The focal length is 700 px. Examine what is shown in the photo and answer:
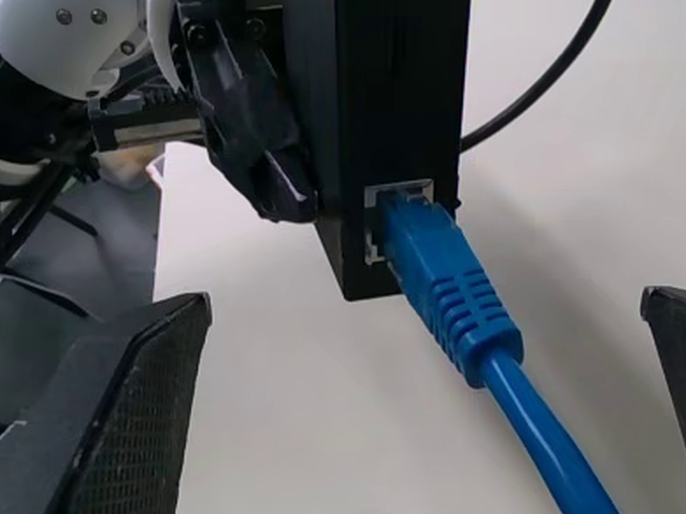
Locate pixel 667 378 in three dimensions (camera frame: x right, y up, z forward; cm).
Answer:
(4.6, -1.7, 9.7)

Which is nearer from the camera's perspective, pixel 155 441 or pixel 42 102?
pixel 155 441

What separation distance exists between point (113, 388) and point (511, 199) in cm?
27.8

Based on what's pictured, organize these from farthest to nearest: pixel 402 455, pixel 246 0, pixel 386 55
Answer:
1. pixel 402 455
2. pixel 246 0
3. pixel 386 55

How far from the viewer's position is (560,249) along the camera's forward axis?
0.286 m

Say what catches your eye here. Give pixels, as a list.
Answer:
- blue Ethernet cable (448, 288)

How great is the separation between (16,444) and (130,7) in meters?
0.212

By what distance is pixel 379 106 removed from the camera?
0.123 metres

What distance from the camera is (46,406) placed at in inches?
2.67

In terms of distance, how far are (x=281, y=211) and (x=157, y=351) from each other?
6.6 centimetres

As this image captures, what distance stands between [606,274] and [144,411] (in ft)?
0.753

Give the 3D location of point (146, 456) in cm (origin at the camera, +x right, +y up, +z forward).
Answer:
(-2.1, -2.1, 7.4)

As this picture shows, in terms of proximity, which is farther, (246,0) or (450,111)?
(246,0)

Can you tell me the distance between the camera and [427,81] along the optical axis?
4.84 inches

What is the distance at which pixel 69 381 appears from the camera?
7.1 centimetres

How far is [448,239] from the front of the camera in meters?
0.119

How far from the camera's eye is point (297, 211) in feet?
0.452

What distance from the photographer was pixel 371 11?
0.372ft
